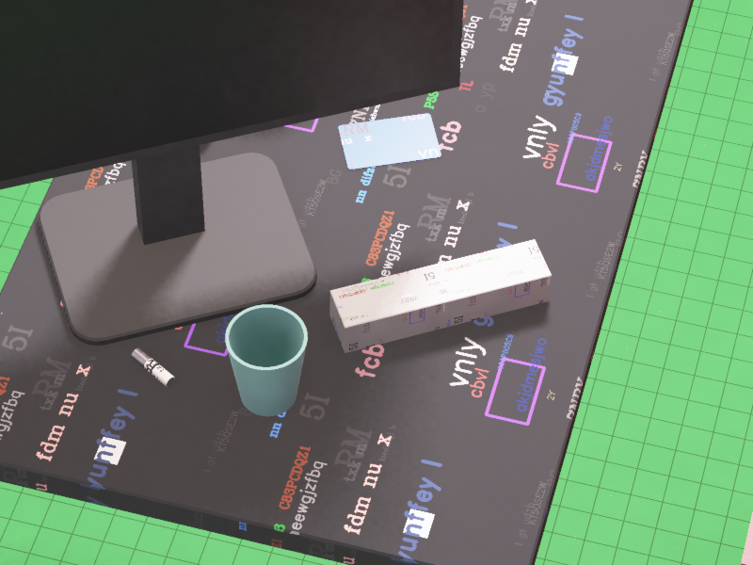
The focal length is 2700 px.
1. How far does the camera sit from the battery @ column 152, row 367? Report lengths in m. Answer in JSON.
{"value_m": 2.28}
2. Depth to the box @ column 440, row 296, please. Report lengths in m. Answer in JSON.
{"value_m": 2.30}
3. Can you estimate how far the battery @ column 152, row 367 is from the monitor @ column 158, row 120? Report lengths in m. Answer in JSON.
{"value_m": 0.21}
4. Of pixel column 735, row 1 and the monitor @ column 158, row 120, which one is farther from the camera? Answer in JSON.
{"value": "pixel column 735, row 1"}
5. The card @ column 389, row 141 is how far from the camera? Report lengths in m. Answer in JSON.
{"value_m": 2.45}
